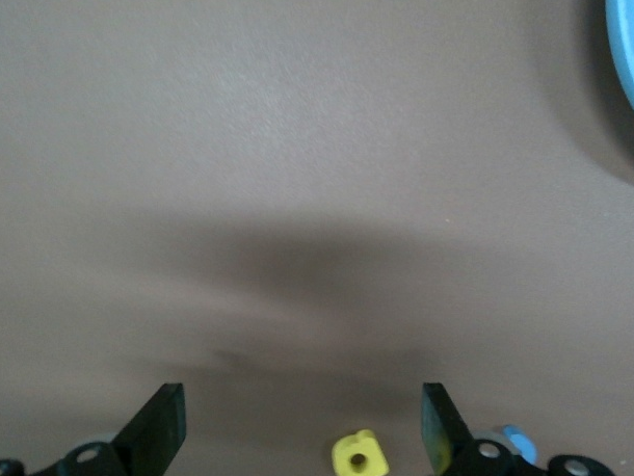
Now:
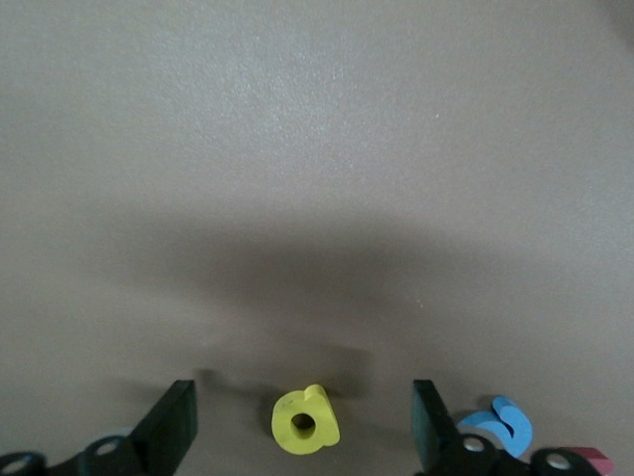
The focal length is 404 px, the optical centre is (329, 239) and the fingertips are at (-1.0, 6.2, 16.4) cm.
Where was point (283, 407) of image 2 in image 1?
[342, 450]
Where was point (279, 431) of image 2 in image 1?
[339, 469]
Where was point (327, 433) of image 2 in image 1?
[378, 467]
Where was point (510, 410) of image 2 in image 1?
[520, 438]
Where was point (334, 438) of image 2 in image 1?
[383, 470]
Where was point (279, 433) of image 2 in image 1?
[339, 470]
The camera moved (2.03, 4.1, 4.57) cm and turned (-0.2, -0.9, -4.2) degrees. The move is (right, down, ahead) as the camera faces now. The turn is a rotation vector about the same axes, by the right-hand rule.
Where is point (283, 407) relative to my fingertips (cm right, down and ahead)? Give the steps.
Same point in image 1: (342, 450)
Lens distortion: small
With the camera's turn undone = (342, 450) rotated by (0.2, 0.9, 4.2) degrees = (333, 449)
Shift in x = 333 - 283 = 50 px
Pixels from centre = 333 - 329 = 4 px
Depth = (focal length * move right - pixels from centre * move ahead) / shift = (404 * 2.03 - 4 * 4.57) / 50 = (820.12 - 18.28) / 50 = 801.84 / 50 = 16.0 cm
Right of the camera = (x - centre x) * depth / focal length = (283 - 329) * 16.0 / 404 = -1.8 cm
Down from the camera = (y - centre y) * depth / focal length = (407 - 239) * 16.0 / 404 = 6.7 cm
From the fingertips = (right, down, depth) - fingertips = (-1.8, 6.7, 16.0) - (-1.0, 6.2, 16.4) = (-0.8, 0.5, -0.4) cm
Between the fingers? yes
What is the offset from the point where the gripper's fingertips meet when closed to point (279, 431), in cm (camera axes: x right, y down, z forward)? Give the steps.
Same point in image 1: (339, 469)
Lens distortion: small
With the camera's turn undone = (339, 469) rotated by (0.2, 0.9, 4.2) degrees = (329, 468)
Shift in x = 329 - 279 = 50 px
Pixels from centre = 329 - 329 = 0 px
Depth = (focal length * move right - pixels from centre * move ahead) / shift = (404 * 2.03 - 0 * 4.57) / 50 = (820.12 - 0) / 50 = 820.12 / 50 = 16.4 cm
Right of the camera = (x - centre x) * depth / focal length = (279 - 329) * 16.4 / 404 = -2.0 cm
Down from the camera = (y - centre y) * depth / focal length = (431 - 239) * 16.4 / 404 = 7.8 cm
From the fingertips = (right, down, depth) - fingertips = (-2.0, 7.8, 16.4) - (-1.0, 6.2, 16.4) = (-1.0, 1.6, 0.0) cm
Between the fingers? maybe
